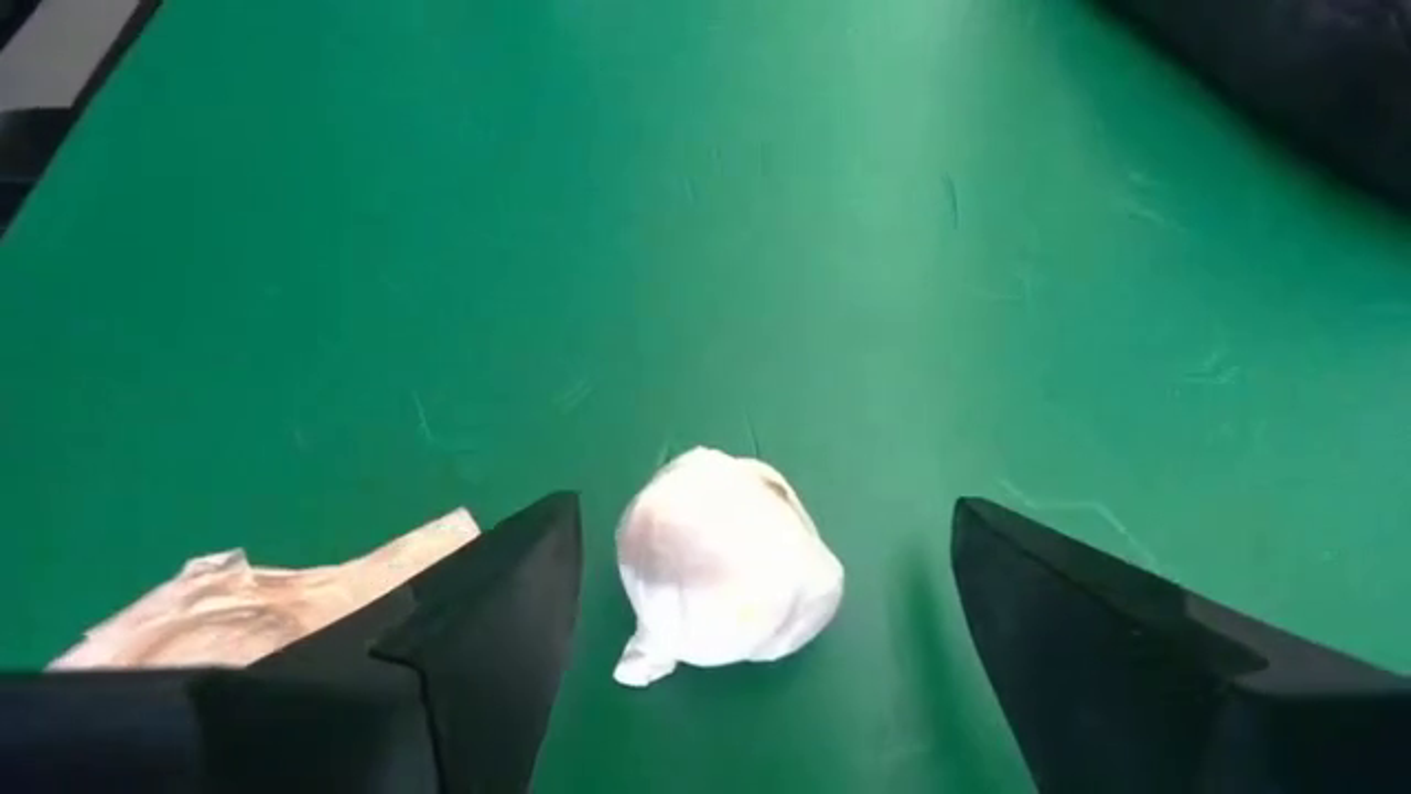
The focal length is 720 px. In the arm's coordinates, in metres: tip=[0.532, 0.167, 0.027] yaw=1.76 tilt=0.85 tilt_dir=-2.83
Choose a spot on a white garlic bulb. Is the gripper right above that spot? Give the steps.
White garlic bulb: at (724, 585)
Going straight down, the gripper lands at: (778, 521)
Error right in the picture ≈ -0.008 m
Error up in the picture ≈ -0.010 m
Picture right, in the arm's axes = (cos(yaw), sin(yaw)) = (cos(1.76), sin(1.76)) = (-0.188, 0.982)
Picture up, in the arm's axes = (-sin(yaw), cos(yaw)) = (-0.982, -0.188)
Move = error right × picture right + error up × picture up = -0.008 × (-0.188, 0.982) + (-0.010) × (-0.982, -0.188) = (0.011, -0.006) m
Goal = tip + move = (0.532, 0.167) + (0.011, -0.006) = (0.543, 0.161) m
Length of the move = √(0.011² + (-0.006)²) = 0.013 m
Lined up (within 0.02 m)? 0.013 < 0.02, so yes
